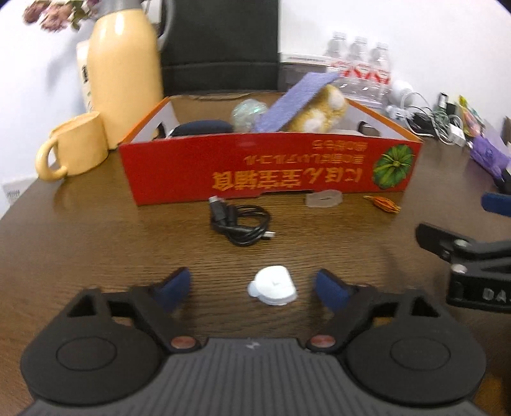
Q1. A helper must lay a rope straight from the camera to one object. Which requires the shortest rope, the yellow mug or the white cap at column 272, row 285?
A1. the white cap

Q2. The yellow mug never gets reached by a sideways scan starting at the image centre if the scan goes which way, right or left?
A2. right

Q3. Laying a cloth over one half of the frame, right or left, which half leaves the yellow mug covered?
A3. left

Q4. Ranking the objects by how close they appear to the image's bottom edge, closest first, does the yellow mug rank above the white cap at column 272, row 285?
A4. no

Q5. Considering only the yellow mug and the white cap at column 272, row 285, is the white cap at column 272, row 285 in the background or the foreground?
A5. the foreground

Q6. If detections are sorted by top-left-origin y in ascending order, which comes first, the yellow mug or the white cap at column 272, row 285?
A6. the yellow mug

